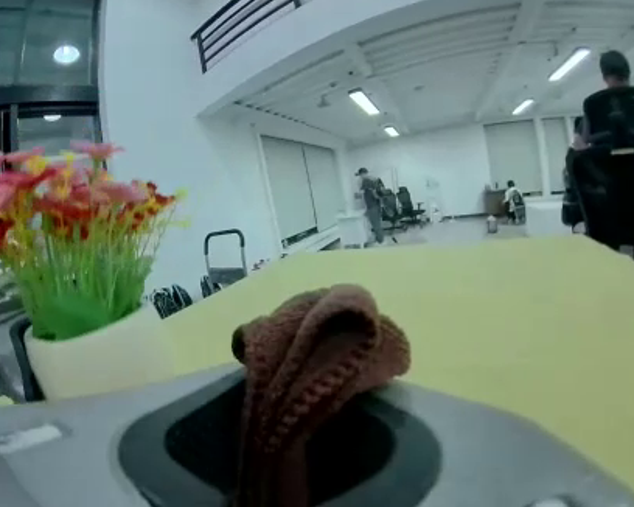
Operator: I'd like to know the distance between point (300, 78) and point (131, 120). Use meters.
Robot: 2.202
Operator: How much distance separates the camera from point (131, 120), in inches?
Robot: 72.1
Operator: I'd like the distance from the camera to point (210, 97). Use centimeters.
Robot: 238.7
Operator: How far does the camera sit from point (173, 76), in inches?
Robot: 86.1
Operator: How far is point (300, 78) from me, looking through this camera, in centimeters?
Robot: 273.2
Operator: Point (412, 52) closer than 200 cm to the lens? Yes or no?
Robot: no
